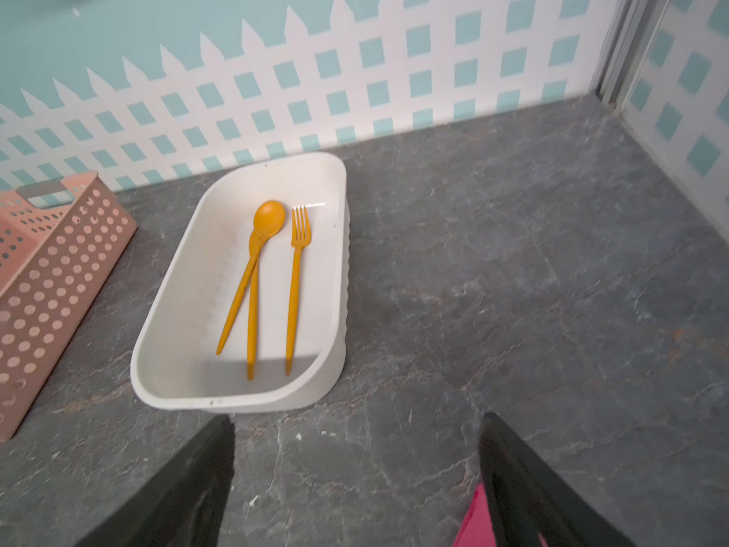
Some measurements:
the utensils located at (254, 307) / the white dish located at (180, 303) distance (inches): 2.5
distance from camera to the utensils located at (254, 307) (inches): 11.9
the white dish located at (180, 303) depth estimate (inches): 10.7
